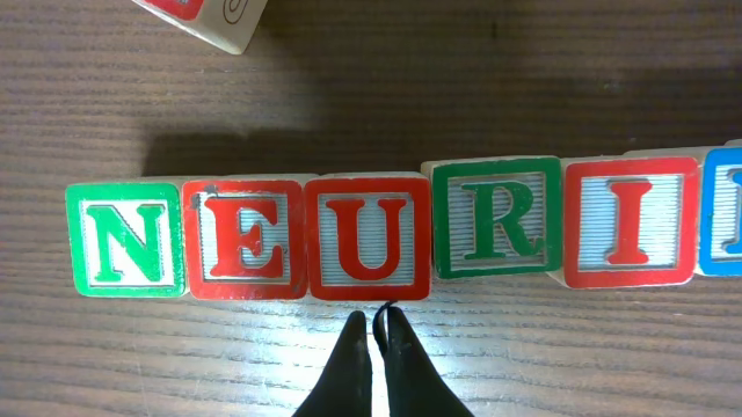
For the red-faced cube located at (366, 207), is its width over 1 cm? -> Yes
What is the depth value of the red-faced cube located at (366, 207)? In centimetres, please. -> Roughly 9 cm.
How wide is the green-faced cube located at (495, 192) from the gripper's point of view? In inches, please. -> My estimate is 1 in.
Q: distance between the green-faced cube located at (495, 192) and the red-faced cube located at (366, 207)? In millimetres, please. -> 30 mm
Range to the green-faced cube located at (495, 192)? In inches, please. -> The green-faced cube located at (495, 192) sits about 3 in away.
